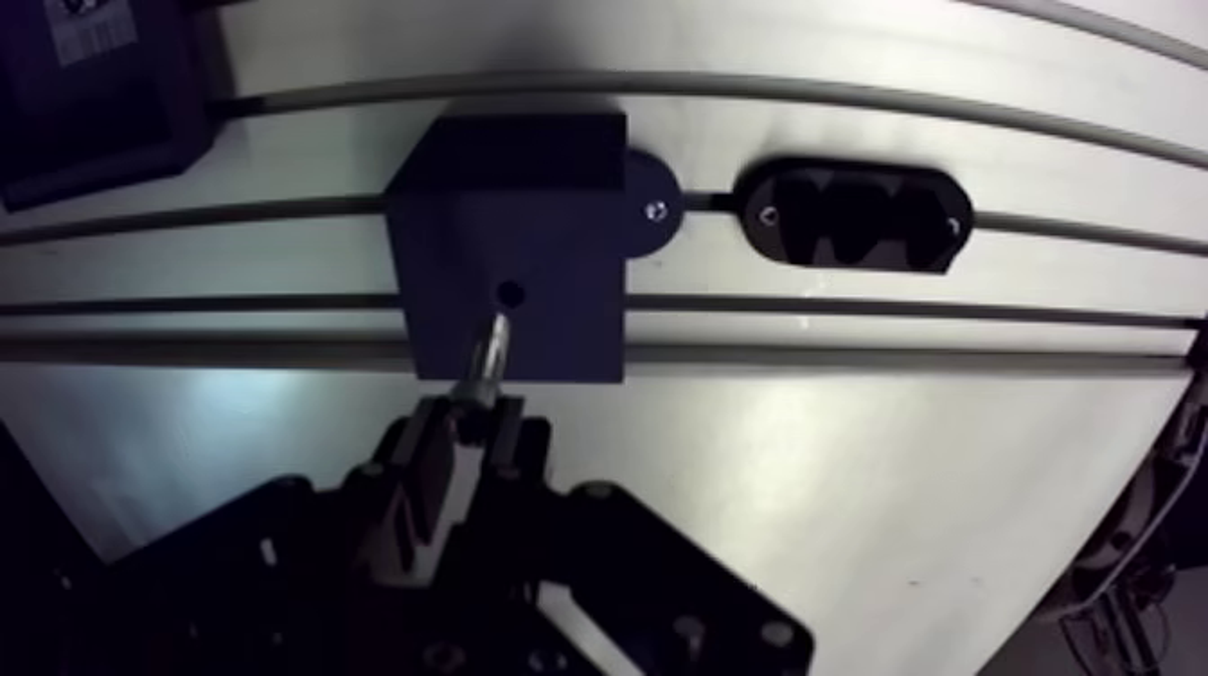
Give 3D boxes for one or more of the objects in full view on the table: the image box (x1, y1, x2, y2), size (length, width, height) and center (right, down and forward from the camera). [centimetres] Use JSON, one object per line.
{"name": "black oval holder", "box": [728, 158, 974, 273], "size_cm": [10.0, 3.9, 3.7], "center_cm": [10.1, -5.0, 25.1]}

